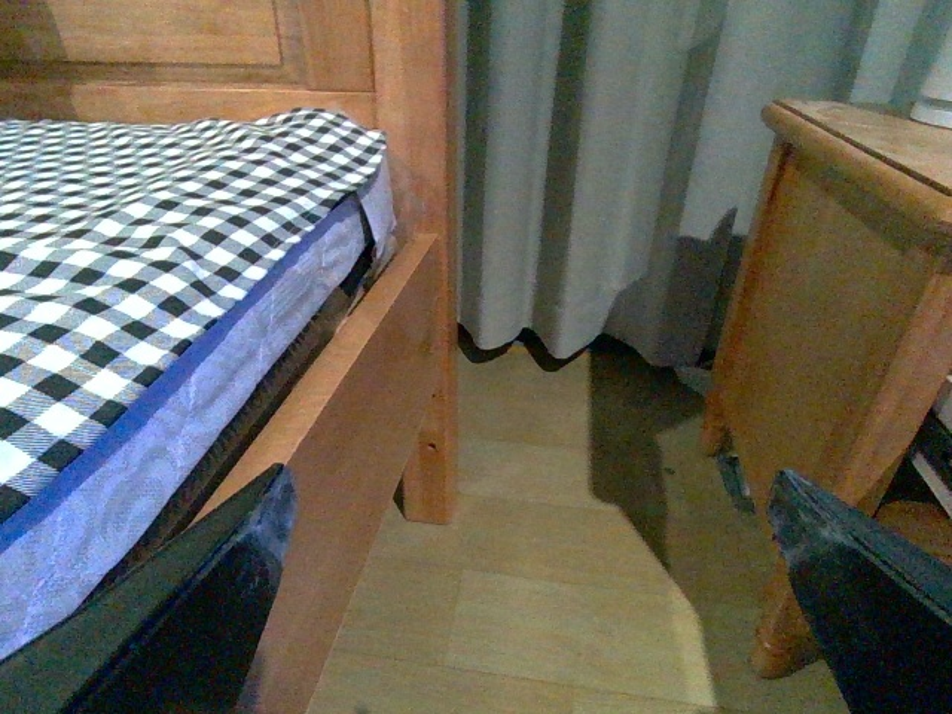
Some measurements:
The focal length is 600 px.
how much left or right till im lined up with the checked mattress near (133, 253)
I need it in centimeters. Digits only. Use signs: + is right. -15.6
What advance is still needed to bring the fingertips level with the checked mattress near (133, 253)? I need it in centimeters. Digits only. 16.7
